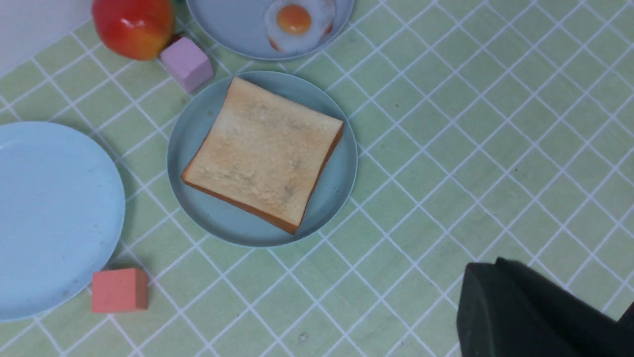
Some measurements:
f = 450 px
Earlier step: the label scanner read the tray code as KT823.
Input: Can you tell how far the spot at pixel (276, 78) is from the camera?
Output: 50.8 centimetres
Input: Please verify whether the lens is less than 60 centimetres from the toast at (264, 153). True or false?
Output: True
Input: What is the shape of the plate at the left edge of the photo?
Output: Round
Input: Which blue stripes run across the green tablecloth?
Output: The lines are white, not blue.
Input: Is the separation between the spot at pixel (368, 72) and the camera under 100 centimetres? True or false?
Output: True
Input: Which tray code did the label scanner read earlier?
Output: The label scanner read the tray code KT823.
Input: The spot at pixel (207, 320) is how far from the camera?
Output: 41.8 centimetres
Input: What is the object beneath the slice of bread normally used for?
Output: A plate is normally used for holding and serving food.
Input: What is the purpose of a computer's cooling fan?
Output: A cooling fan moves heat away from a computer's components to prevent overheating.
